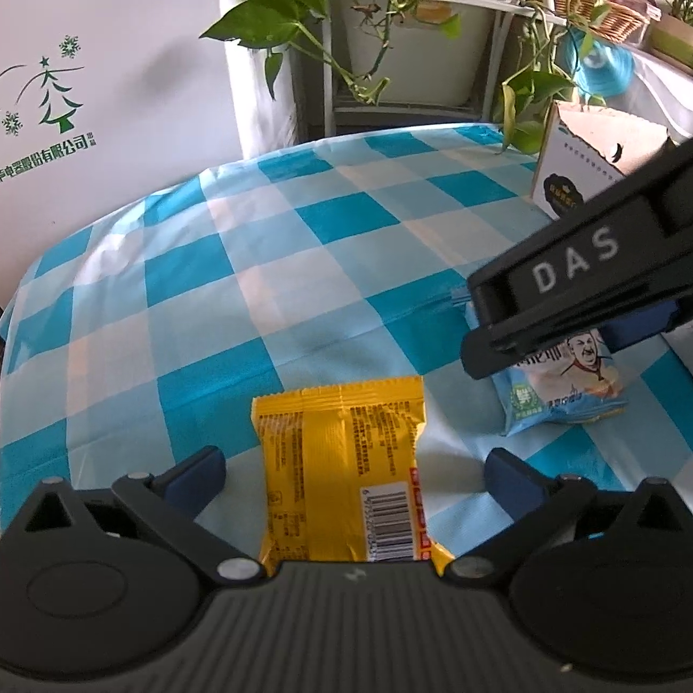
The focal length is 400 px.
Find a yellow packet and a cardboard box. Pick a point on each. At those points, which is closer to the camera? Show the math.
Yellow packet: at (337, 446), depth ≈ 14.1 cm
Cardboard box: at (568, 162), depth ≈ 21.4 cm
Comparison: 14.1 < 21.4
Answer: yellow packet
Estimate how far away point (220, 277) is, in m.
0.22
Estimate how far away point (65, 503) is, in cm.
6.9
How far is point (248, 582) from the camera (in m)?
0.06
